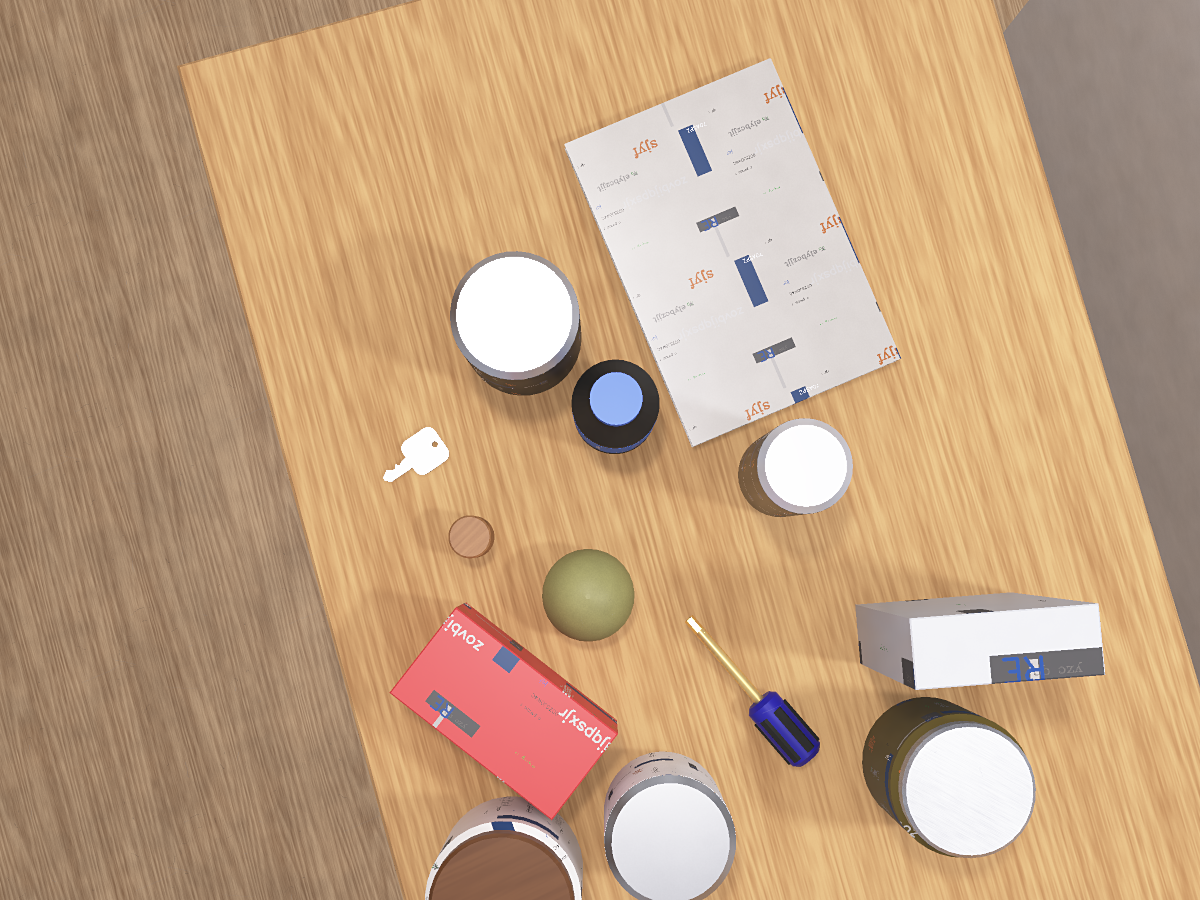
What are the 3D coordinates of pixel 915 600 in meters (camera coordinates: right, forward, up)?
(0.197, 1.020, -0.094)

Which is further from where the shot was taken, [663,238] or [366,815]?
[366,815]

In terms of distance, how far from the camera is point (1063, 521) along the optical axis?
1.030 meters

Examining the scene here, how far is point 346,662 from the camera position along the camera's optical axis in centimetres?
102.5

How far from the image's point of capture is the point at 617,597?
977 millimetres

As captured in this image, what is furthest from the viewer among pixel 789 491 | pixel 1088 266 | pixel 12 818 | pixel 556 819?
pixel 12 818

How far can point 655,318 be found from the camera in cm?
102.4

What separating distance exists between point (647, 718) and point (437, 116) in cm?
40.6

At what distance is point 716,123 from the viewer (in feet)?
3.383

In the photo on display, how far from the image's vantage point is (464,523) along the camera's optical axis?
99.7 centimetres

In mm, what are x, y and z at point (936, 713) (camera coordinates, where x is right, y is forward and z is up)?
(193, 935, -151)

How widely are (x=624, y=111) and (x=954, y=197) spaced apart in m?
0.218

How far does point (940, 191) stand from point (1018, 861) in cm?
42.5

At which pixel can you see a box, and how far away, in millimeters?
[506,709], 949 millimeters

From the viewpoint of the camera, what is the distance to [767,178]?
1029mm

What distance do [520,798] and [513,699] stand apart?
93 mm

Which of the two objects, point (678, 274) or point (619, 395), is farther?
point (678, 274)

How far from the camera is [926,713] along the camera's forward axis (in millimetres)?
945

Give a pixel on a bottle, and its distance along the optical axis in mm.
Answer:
[615, 406], 925 mm
